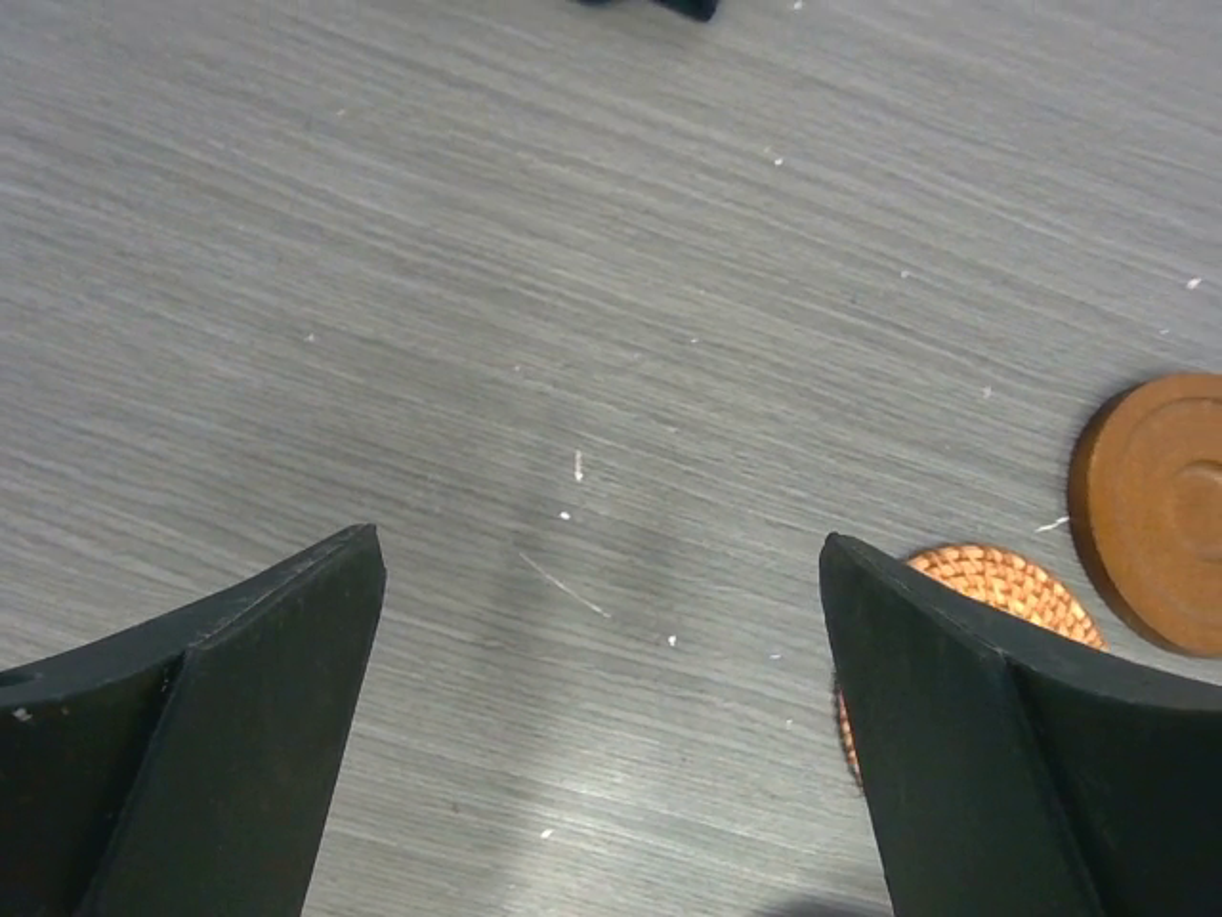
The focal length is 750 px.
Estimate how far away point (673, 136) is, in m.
0.285
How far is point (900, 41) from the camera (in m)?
0.308
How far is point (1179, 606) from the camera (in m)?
0.272
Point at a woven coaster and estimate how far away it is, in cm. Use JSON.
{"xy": [995, 577], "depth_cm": 26.8}
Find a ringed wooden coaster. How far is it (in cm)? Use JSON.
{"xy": [1148, 457], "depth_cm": 28.2}
